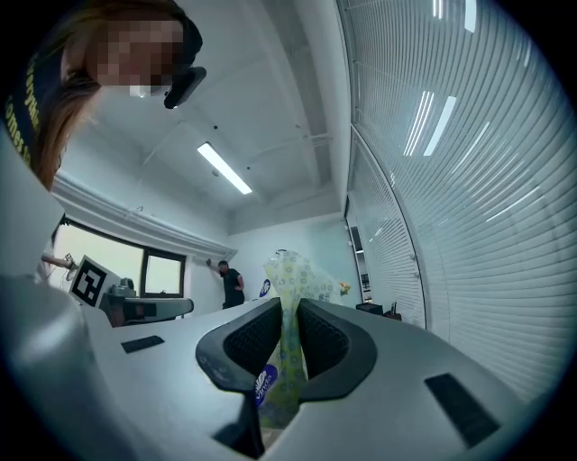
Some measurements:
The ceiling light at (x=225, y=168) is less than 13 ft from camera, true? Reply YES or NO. YES
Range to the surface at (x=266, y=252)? 10.4 ft
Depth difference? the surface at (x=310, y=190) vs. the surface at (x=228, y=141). 4.6 ft
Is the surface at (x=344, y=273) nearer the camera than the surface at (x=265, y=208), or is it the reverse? the surface at (x=344, y=273)
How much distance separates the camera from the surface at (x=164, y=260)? 7.0 ft
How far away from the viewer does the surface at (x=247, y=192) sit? 8.3 ft
